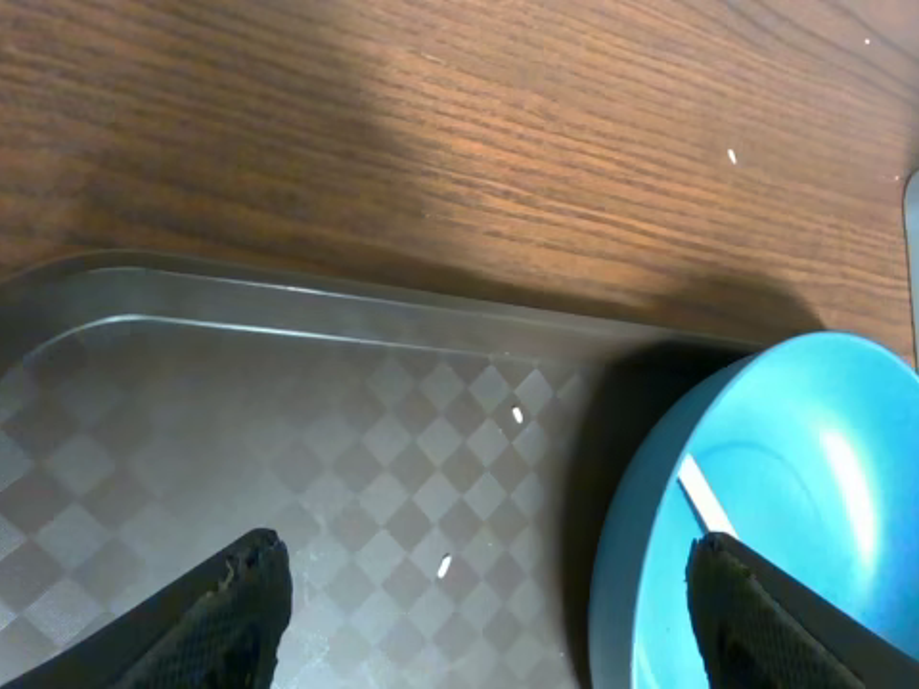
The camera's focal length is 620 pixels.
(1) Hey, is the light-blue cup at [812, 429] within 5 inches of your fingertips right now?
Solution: No.
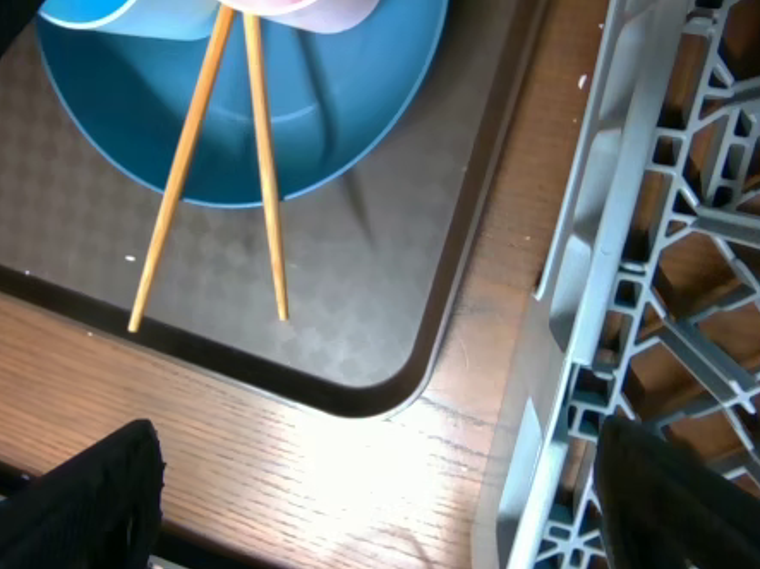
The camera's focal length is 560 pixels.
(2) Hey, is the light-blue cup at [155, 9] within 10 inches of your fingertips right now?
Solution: Yes.
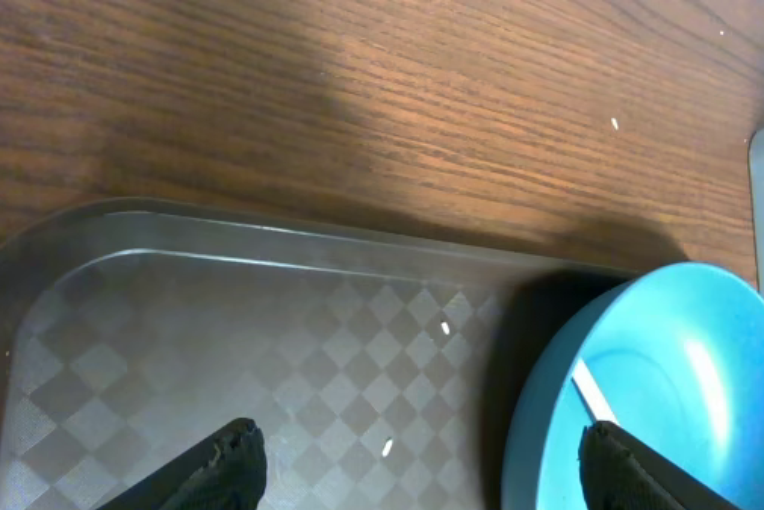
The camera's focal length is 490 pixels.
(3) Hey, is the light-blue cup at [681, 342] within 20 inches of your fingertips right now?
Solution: Yes.
